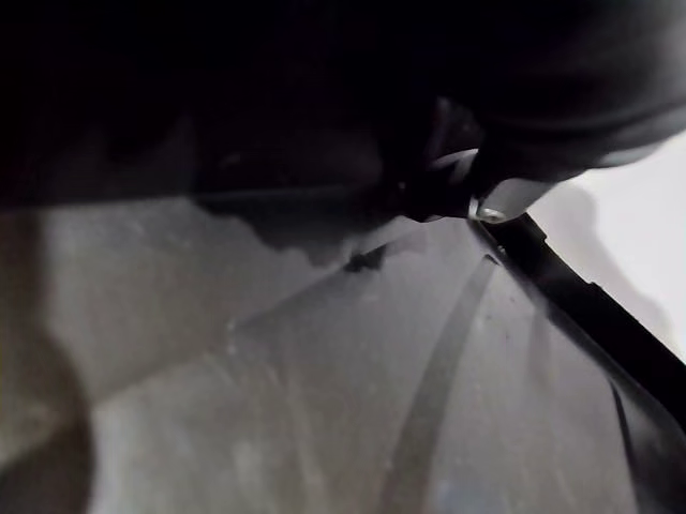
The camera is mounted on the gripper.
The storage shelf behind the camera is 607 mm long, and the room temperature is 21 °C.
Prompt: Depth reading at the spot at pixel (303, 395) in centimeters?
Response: 6.8 centimeters

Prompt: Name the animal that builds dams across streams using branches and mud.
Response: The beaver builds dams across streams using branches and mud.

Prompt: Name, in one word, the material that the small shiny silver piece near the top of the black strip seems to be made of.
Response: Metal

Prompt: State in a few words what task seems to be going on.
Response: Unclear; the view is mostly obstructed

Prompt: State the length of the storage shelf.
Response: The storage shelf is 607 mm long.

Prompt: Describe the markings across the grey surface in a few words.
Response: Blurry streaks and dark shadows

